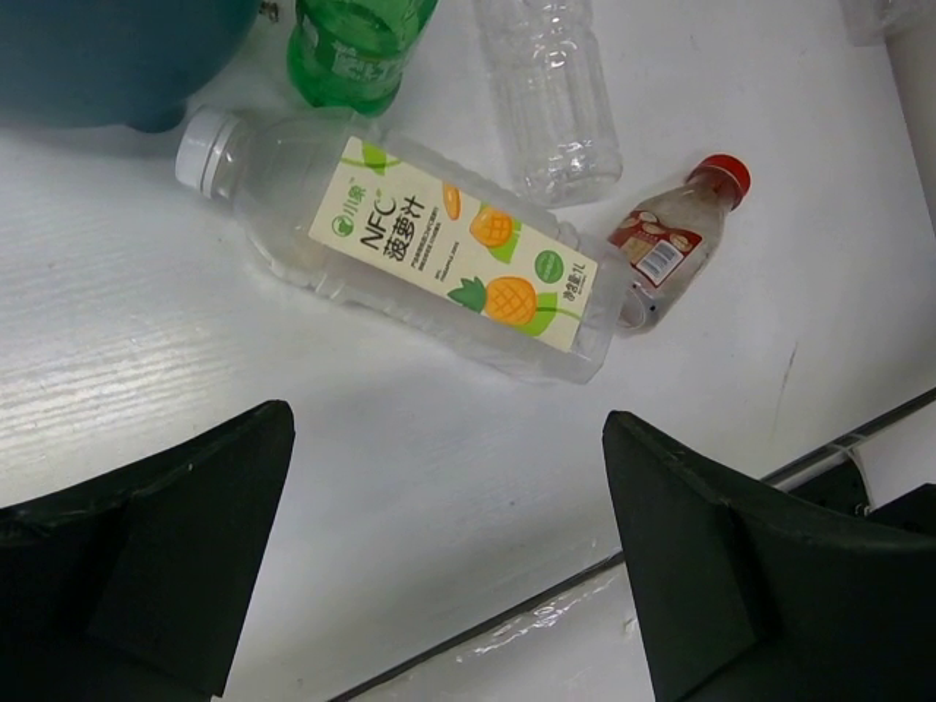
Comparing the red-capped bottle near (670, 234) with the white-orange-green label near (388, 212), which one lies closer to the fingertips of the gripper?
The white-orange-green label

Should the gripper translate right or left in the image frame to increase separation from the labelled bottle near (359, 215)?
Right

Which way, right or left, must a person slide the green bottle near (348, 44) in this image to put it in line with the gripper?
Right

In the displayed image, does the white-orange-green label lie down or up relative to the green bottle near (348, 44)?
Down

